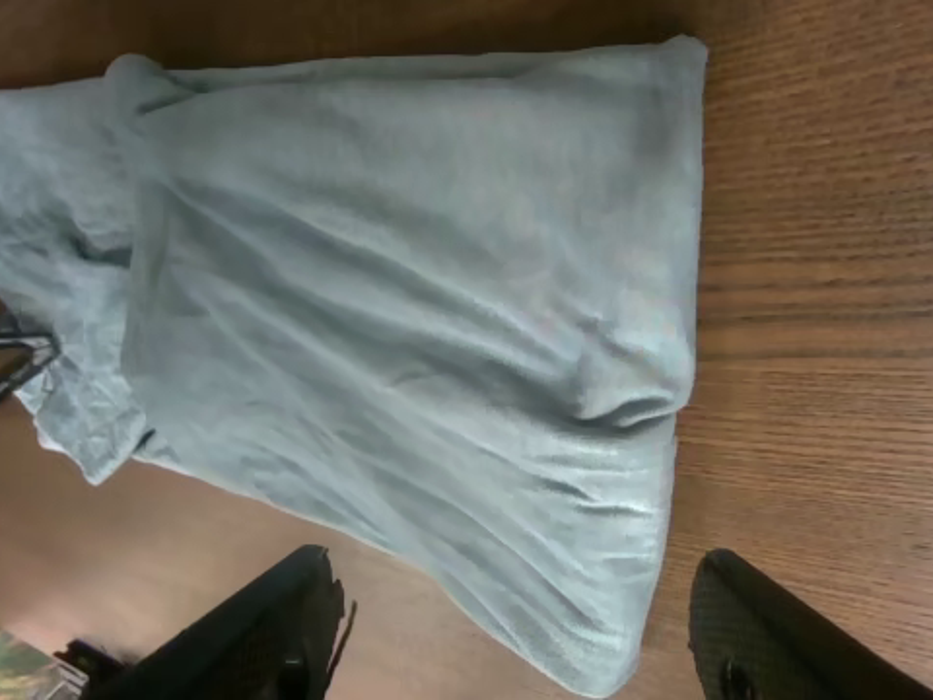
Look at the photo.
> In the tool frame, what's the up-or-down component of the offset to the fabric @ column 348, row 255 from the tool axis (millimeters)?
Up 9 mm
> I'm aiming for the fabric @ column 348, row 255: left or right from here?
A: left B: right
A
> Say the depth of the fabric @ column 348, row 255.
A: 744 mm B: 220 mm C: 405 mm D: 1370 mm
B
